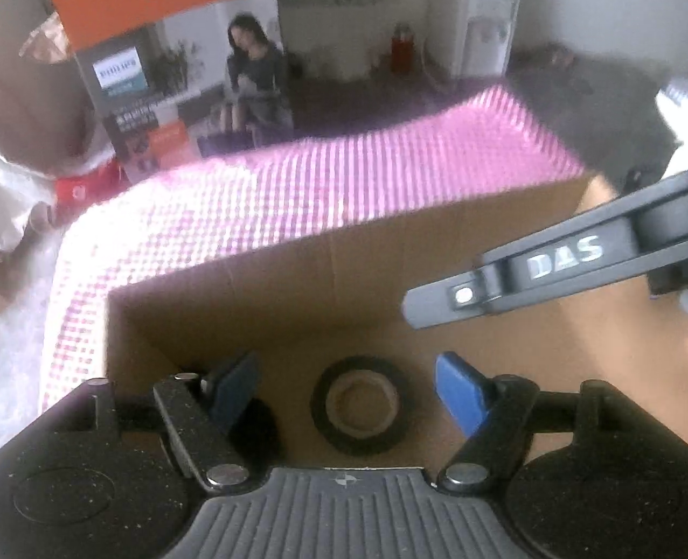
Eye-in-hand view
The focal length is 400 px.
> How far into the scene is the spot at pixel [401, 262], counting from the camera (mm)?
~235 millimeters
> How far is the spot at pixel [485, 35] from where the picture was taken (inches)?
~46.3 inches
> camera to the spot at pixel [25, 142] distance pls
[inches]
~29.2 inches
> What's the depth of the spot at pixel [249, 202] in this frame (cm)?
~35.2 centimeters
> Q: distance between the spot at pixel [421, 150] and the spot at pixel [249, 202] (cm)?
~17.0 centimeters
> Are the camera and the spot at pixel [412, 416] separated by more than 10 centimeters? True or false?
true
